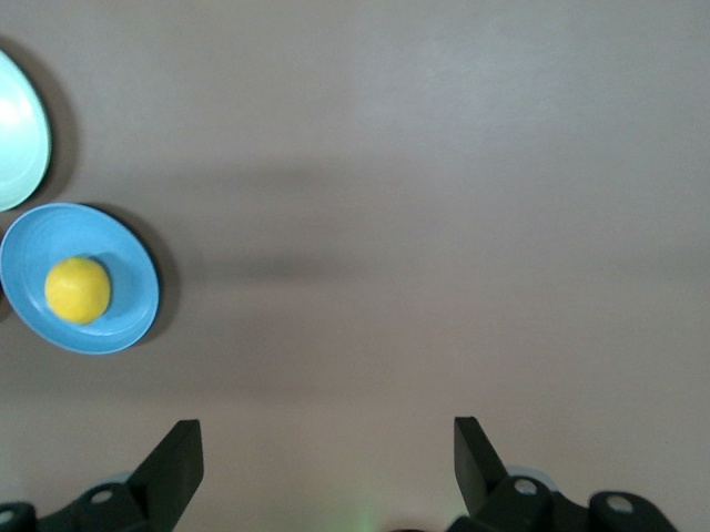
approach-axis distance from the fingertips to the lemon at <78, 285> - 32.7 centimeters
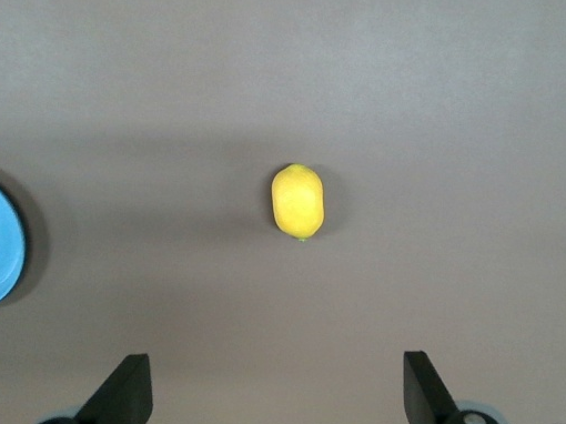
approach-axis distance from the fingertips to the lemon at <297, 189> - 30.2 centimeters
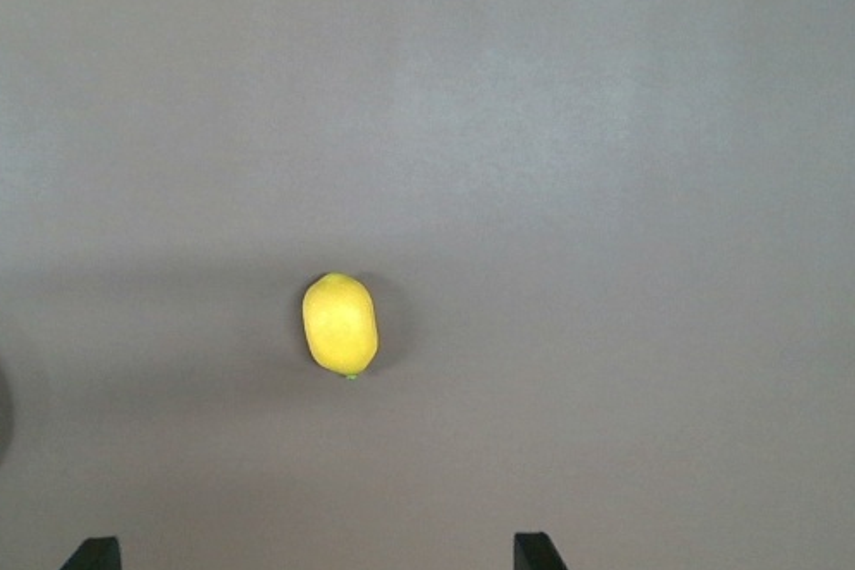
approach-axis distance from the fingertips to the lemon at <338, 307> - 36.4 centimeters
